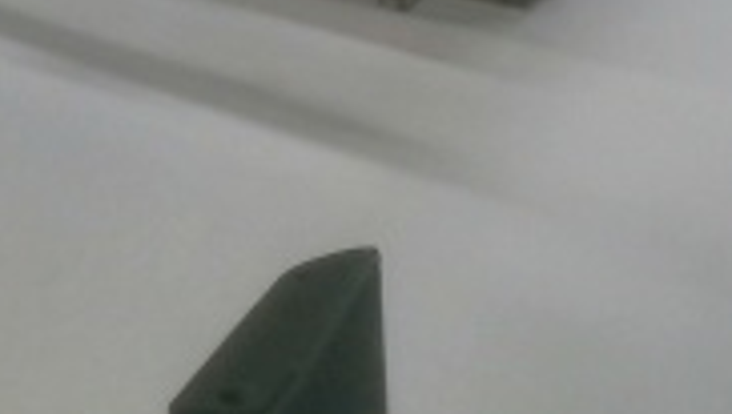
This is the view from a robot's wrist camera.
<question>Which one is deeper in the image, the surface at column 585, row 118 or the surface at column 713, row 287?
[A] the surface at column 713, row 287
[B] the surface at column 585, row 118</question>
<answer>B</answer>
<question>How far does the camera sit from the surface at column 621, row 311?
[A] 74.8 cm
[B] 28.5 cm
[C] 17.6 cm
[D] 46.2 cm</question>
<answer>C</answer>
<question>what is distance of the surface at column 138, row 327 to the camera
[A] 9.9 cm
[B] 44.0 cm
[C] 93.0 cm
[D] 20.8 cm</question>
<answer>D</answer>
